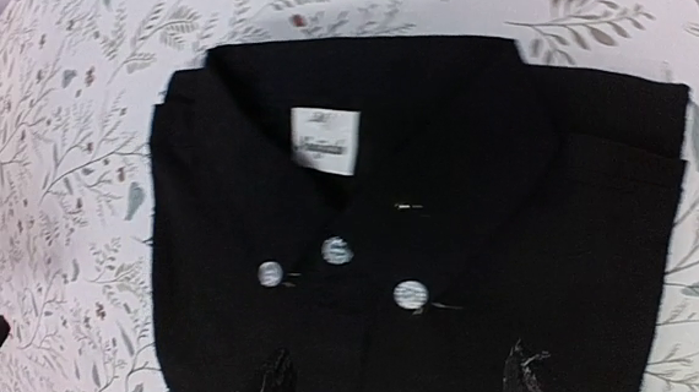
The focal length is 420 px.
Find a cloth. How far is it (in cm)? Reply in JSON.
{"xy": [511, 186], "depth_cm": 14.5}
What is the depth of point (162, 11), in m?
0.255
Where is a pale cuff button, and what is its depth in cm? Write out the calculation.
Location: (335, 250)
Opposite edges: (327, 239), (343, 264)
Size in pixels = √((343 − 327)² + (264 − 239)²) = 30 px
Physical size ≈ 1.2 cm
Depth = focal length × physical size ÷ size in pixels = 420 × 1.2 ÷ 30 = 16.8 cm
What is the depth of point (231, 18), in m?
0.232
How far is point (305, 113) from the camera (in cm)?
17.9
